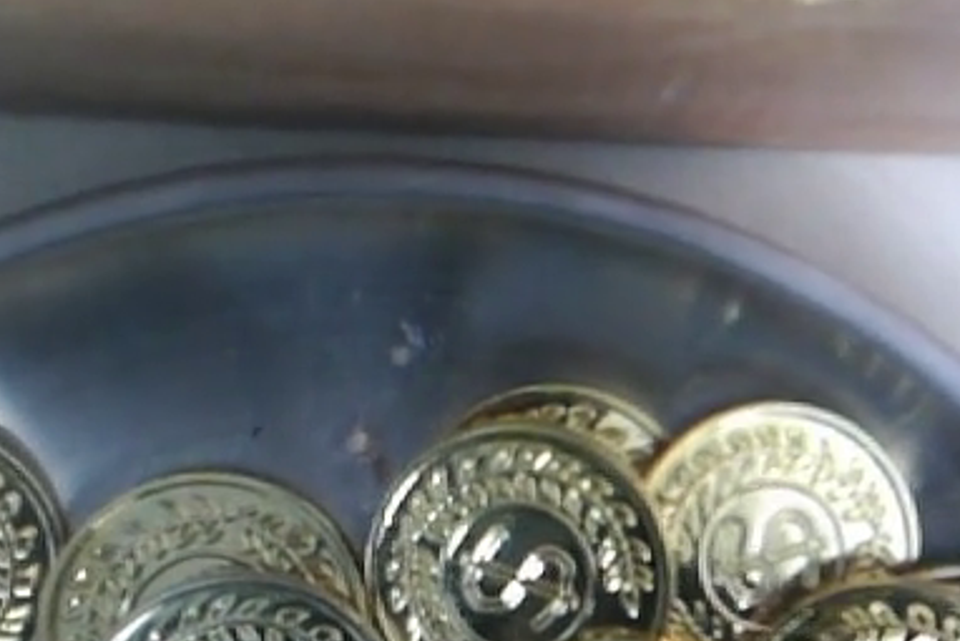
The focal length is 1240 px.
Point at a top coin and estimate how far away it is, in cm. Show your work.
Position in the image: (777, 498)
Opposite edges: (677, 562), (880, 450)
Span in pixels = √((880 − 677)² + (562 − 450)²) = 232 px
Real span ≈ 2.5 cm
Depth = focal length × real span / span in pixels = 1240 × 2.5 / 232 = 13.4 cm
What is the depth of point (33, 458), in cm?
12.6
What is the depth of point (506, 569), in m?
0.128
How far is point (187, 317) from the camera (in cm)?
12.6
